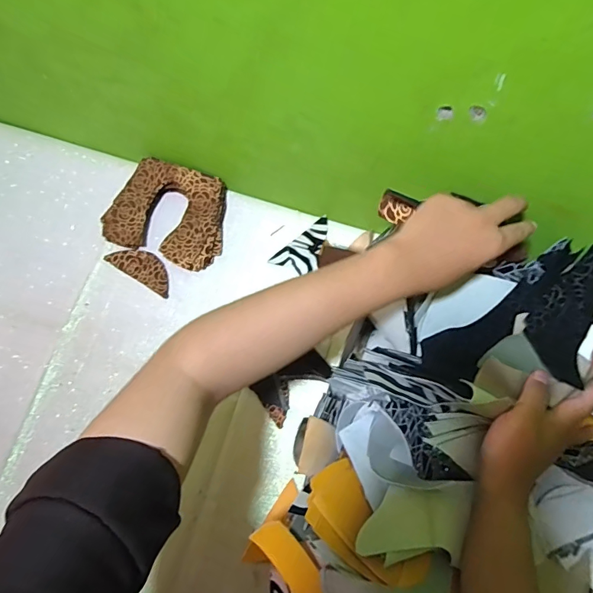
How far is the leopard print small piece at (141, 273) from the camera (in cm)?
61.7
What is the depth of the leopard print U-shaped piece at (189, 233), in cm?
62.1
